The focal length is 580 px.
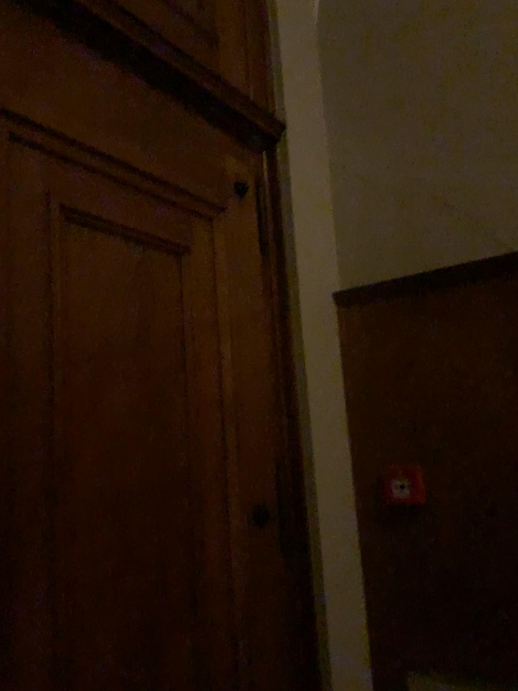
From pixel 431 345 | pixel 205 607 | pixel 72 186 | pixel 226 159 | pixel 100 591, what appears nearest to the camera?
pixel 100 591

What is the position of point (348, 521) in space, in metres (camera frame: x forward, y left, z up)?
(2.16, -0.34, -0.69)

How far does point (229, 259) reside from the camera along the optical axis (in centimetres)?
189

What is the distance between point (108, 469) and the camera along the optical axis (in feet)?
4.55

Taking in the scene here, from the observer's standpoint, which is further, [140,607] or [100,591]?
[140,607]

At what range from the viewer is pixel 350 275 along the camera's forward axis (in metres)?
2.36

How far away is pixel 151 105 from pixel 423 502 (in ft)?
5.27

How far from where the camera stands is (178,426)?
5.26 ft

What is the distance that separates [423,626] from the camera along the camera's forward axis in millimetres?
2023

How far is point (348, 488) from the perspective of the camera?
2.19m

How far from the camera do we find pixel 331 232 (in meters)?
2.38

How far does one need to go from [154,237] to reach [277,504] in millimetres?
961

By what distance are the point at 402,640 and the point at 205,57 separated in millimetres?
2143

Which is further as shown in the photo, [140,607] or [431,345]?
[431,345]

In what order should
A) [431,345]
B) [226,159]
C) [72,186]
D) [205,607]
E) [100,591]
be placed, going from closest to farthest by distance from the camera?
[100,591], [72,186], [205,607], [226,159], [431,345]

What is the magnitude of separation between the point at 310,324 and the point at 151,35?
3.51 feet

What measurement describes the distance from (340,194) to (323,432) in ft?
3.28

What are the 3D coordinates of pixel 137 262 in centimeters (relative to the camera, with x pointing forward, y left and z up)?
(157, 33, 21)

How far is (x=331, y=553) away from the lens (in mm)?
2057

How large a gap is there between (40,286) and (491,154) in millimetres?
1640

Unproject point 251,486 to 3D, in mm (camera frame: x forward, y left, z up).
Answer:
(1803, 22, -462)

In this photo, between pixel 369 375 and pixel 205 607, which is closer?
pixel 205 607

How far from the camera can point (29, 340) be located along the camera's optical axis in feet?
4.10
